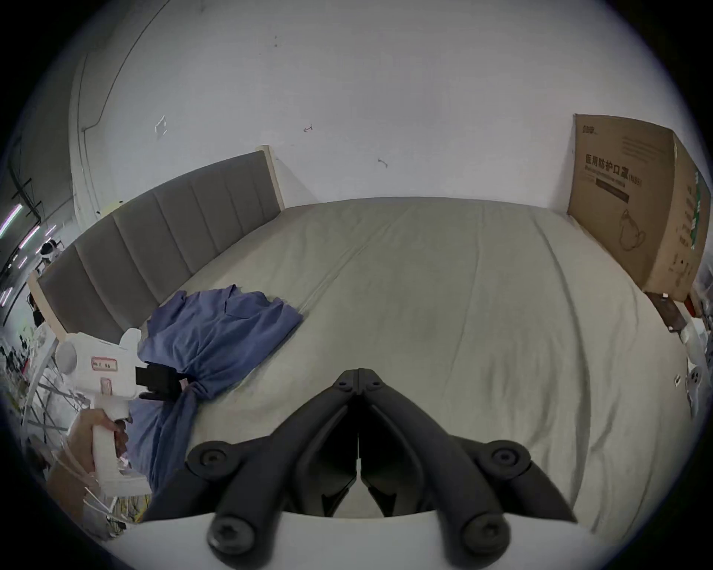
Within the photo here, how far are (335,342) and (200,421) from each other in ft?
0.806

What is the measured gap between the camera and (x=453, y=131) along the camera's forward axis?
25.83 inches

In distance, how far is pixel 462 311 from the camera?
0.313 metres

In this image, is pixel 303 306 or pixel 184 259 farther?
pixel 184 259

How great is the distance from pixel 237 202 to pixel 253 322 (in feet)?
2.275

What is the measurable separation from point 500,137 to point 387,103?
0.497m

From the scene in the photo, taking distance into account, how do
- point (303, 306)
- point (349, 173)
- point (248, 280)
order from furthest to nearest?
1. point (349, 173)
2. point (248, 280)
3. point (303, 306)

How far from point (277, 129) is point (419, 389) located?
1.209m

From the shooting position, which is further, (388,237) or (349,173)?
(349,173)

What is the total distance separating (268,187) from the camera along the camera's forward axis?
95.1 cm

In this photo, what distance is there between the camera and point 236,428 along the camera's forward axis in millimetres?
206

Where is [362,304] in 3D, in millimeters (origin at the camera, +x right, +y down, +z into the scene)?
(11, 34, 366)

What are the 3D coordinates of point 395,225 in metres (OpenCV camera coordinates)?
(0.120, -0.182, 0.620)

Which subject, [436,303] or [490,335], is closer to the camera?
[490,335]

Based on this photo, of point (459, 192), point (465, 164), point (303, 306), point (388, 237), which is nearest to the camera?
point (303, 306)

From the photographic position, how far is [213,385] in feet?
0.841

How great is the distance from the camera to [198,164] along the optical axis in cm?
107.1

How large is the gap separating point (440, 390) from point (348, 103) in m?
1.047

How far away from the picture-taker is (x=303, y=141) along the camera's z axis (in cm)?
86.2

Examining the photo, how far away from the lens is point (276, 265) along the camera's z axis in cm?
53.8

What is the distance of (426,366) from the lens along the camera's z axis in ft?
0.824

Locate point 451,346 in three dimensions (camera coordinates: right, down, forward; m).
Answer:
(0.132, 0.085, 0.268)

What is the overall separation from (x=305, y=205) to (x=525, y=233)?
3.232ft
